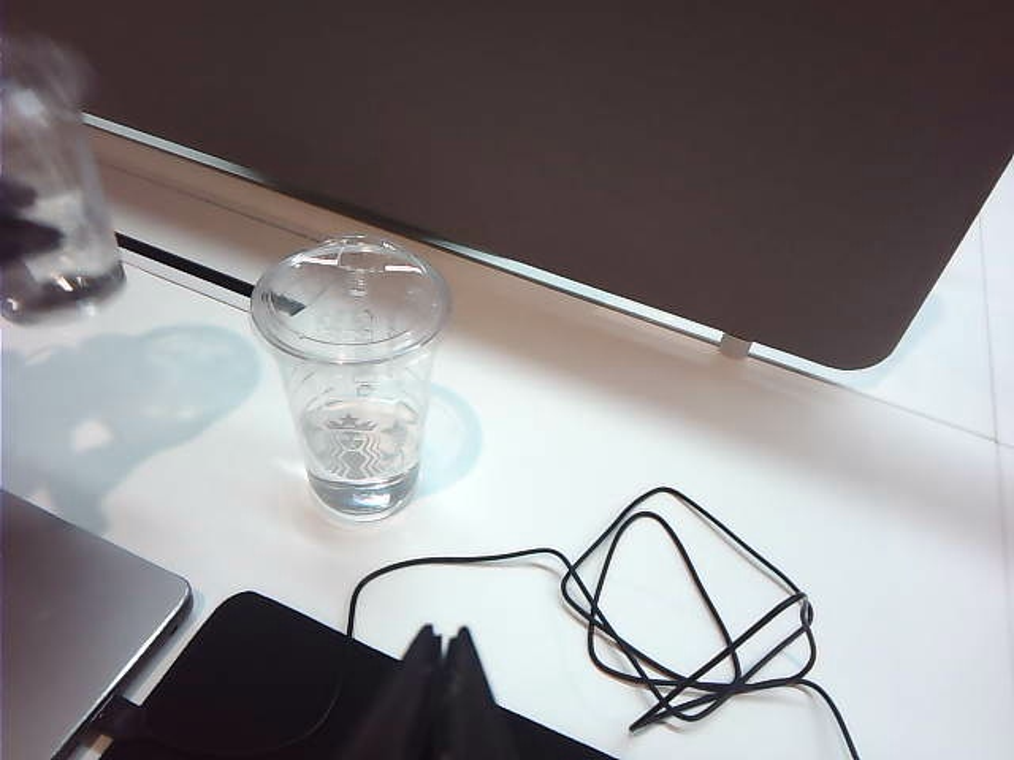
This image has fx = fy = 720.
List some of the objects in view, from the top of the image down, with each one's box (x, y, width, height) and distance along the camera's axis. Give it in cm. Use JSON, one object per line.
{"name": "black panel", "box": [13, 0, 1001, 367], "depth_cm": 45.4}
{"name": "black cable", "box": [347, 486, 512, 274], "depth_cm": 37.6}
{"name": "silver laptop", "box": [0, 491, 190, 269], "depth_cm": 35.6}
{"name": "black mat", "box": [103, 592, 505, 168], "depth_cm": 35.7}
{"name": "black cable", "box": [89, 679, 253, 81], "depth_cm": 33.2}

